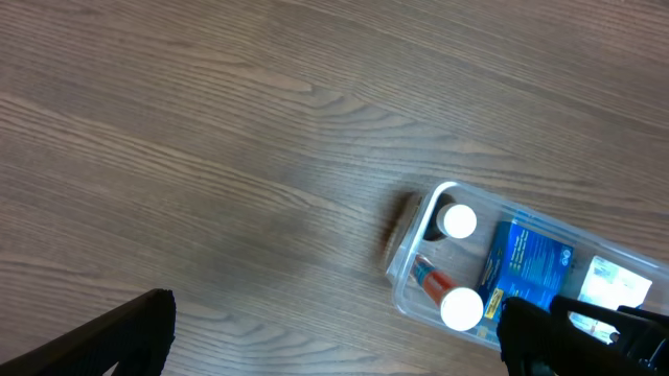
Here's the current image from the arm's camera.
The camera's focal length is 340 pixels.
[request] Which has the lower depth value, the spot at pixel (217, 271) or the spot at pixel (644, 354)?
[reply] The spot at pixel (644, 354).
[request] Which has the lower depth value, the spot at pixel (161, 87) or the spot at pixel (521, 348)?
[reply] The spot at pixel (521, 348).
[request] How far is the spot at pixel (314, 283) from me, looking through this camera?
[reply] 39.8 centimetres.
[request] From this vantage point, how far off is the spot at pixel (246, 23)?
[reply] 39.3 centimetres.
[request] How long would a straight line from the spot at pixel (644, 354) to the spot at pixel (314, 283) be?
[reply] 28.8 centimetres.
